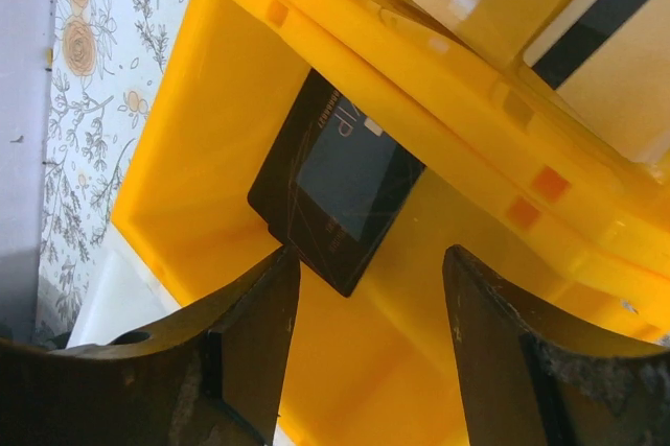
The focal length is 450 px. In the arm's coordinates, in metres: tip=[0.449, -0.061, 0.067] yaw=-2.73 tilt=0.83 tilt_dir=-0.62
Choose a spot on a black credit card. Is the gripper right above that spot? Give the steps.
Black credit card: pixel (340, 173)
Going straight down, the gripper lands at: (437, 220)
Error right in the picture ≈ -0.038 m
Error up in the picture ≈ 0.020 m
Picture right, in the arm's axes = (cos(yaw), sin(yaw)) = (cos(-2.73), sin(-2.73)) = (-0.916, -0.400)
Picture up, in the arm's axes = (-sin(yaw), cos(yaw)) = (0.400, -0.916)
Move = error right × picture right + error up × picture up = -0.038 × (-0.916, -0.400) + 0.020 × (0.400, -0.916) = (0.043, -0.003) m
New position = tip + move = (0.449, -0.061) + (0.043, -0.003) = (0.492, -0.064) m
Length of the move = √(0.043² + (-0.003)²) = 0.043 m
Lined up (within 0.02 m)? 0.043 ≥ 0.02, so no
